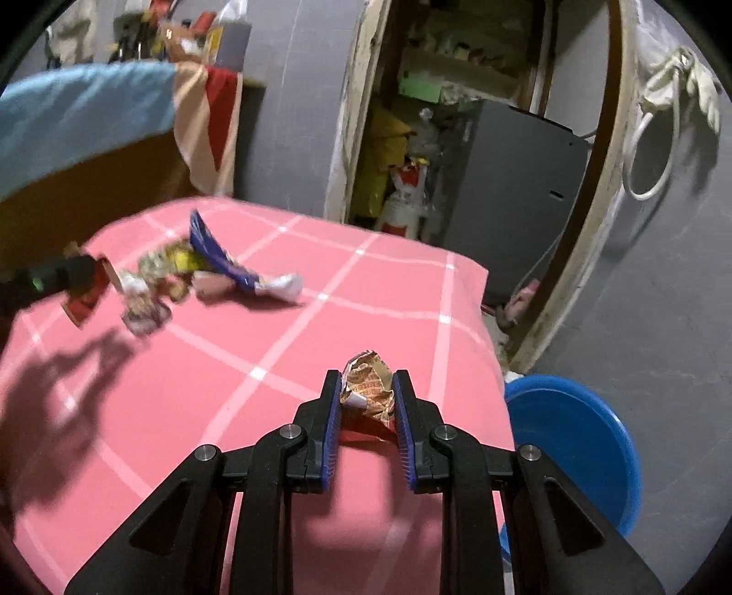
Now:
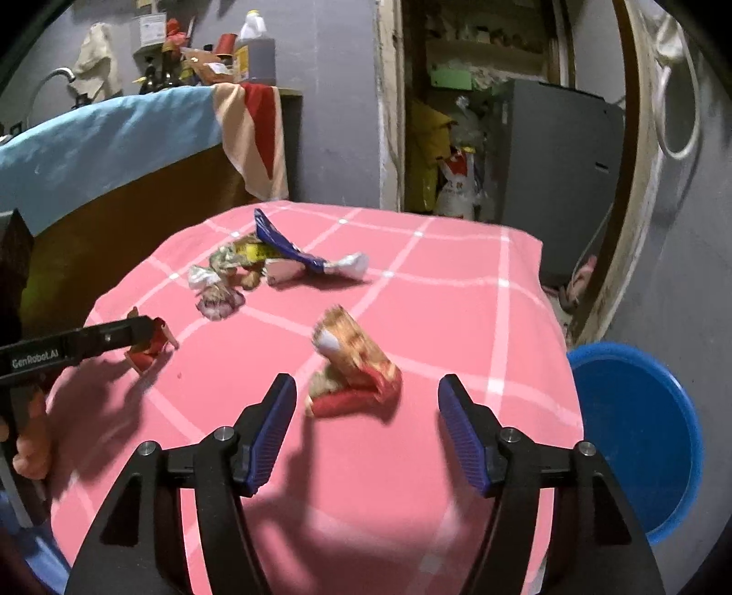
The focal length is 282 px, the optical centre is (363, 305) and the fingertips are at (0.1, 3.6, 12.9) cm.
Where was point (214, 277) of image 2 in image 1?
[142, 285]
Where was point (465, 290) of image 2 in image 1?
[403, 323]
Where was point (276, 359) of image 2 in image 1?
[199, 393]
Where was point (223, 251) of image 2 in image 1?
[151, 258]
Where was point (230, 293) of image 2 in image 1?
[155, 307]
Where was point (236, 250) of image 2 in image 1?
[166, 256]
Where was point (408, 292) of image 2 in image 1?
[342, 320]
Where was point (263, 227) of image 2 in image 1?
[197, 233]
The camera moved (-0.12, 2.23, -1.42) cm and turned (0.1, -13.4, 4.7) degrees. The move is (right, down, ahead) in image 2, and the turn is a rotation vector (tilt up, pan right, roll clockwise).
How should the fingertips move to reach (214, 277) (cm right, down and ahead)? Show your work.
Same point in image 1: (142, 285)
Lens distortion: too large to triangulate
Depth by eye ≈ 23.1 cm
Right of the camera ≈ -13.6 cm
Down from the camera ≈ -2.6 cm
From the fingertips = (right, down, depth) − fingertips = (-13.6, -2.6, 23.1) − (0.1, 3.6, 12.9) = (-13.7, -6.2, 10.2) cm
Between the fingers? no
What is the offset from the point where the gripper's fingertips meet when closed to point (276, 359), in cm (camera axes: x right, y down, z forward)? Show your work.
Same point in image 1: (199, 393)
Lens distortion: too large to triangulate
Depth by eye ≈ 17.2 cm
Right of the camera ≈ -5.6 cm
Down from the camera ≈ 3.5 cm
From the fingertips = (right, down, depth) − fingertips = (-5.6, 3.5, 17.2) − (0.1, 3.6, 12.9) = (-5.7, -0.1, 4.3) cm
Between the fingers? no
